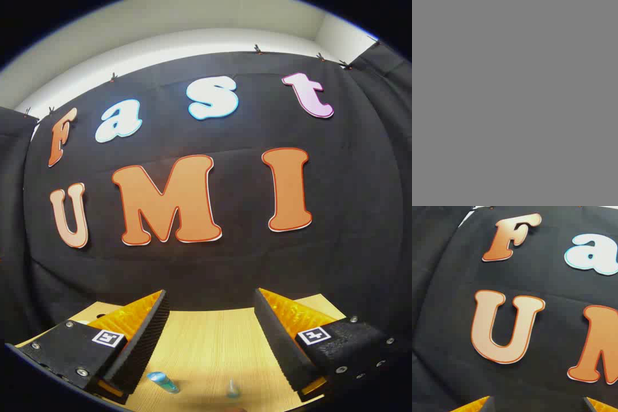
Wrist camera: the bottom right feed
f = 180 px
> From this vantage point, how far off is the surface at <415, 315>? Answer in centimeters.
86.7 centimeters
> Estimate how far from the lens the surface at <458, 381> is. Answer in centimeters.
74.9 centimeters
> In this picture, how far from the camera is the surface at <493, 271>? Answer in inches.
31.9 inches
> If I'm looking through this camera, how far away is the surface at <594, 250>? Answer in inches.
26.9 inches
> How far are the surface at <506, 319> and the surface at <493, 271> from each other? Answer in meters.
0.273 meters
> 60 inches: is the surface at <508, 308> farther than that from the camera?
no
